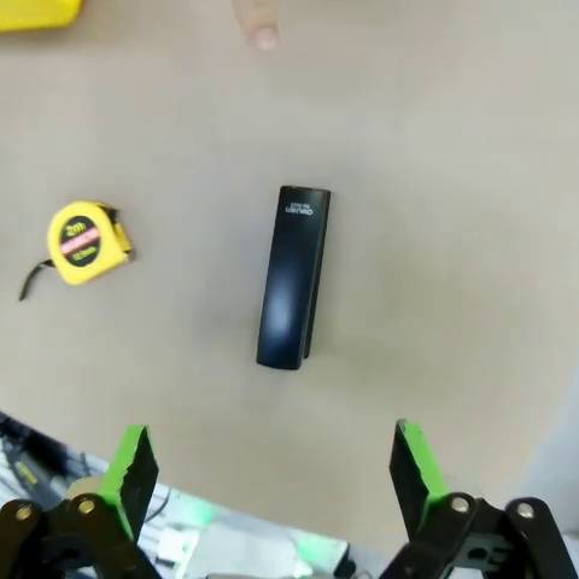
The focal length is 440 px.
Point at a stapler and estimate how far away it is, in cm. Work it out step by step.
Position in the image: (294, 274)
Edges: (280, 368), (305, 187)
Apparent span = √((305 - 280)² + (368 - 187)²) = 183 px
True span ≈ 11.0 cm
Depth = focal length × true span / apparent span = 440 × 11.0 / 183 = 26.4 cm
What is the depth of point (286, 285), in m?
0.261
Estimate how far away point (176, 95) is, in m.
0.292
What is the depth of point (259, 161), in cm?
29.2
